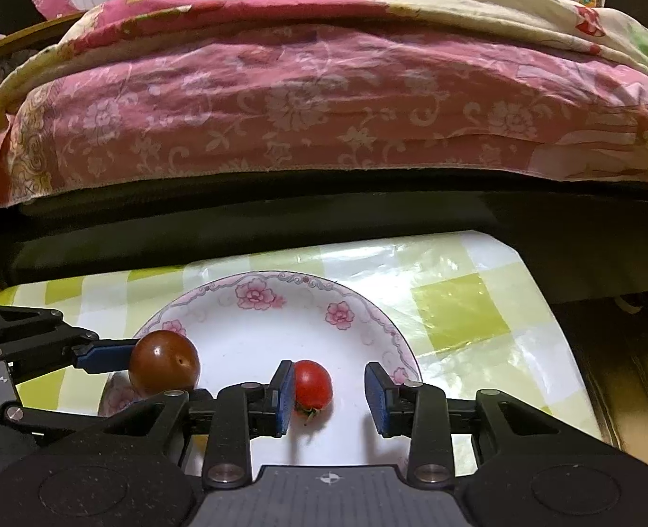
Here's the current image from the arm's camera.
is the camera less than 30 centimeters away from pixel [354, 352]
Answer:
Yes.
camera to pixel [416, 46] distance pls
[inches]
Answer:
8.4
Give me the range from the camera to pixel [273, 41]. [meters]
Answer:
0.223
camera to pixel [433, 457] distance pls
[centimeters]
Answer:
5.8
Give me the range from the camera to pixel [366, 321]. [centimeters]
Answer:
19.6
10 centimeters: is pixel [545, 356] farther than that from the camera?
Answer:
Yes.
